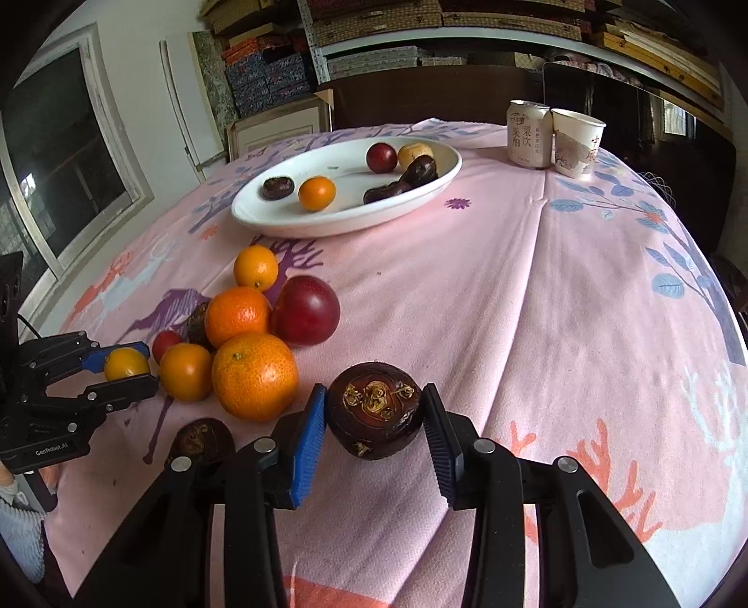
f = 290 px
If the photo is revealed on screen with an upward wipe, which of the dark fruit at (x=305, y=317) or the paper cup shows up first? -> the dark fruit
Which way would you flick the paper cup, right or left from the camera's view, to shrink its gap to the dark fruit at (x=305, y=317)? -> left
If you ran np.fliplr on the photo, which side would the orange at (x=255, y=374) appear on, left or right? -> right
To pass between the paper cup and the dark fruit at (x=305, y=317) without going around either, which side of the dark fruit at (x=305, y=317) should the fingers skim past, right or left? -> right
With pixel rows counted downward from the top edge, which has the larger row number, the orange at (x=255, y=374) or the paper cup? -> the orange
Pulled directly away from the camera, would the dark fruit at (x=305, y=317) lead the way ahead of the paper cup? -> no
